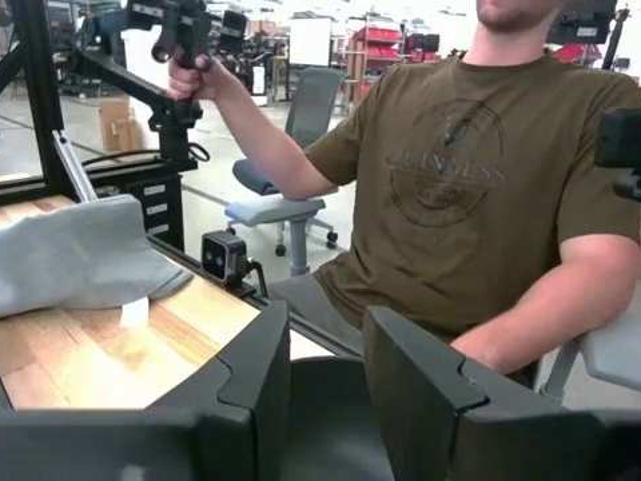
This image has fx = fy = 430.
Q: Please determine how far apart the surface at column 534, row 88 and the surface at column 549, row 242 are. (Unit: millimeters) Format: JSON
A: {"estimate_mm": 196}
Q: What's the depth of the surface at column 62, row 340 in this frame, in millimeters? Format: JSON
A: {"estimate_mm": 369}
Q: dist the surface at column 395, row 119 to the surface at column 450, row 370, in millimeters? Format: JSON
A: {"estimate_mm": 630}
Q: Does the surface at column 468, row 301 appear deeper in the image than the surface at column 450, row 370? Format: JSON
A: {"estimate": true}
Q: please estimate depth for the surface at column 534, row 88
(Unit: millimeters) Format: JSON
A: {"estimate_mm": 566}
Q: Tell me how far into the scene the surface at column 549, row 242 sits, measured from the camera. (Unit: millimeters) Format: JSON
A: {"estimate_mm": 580}
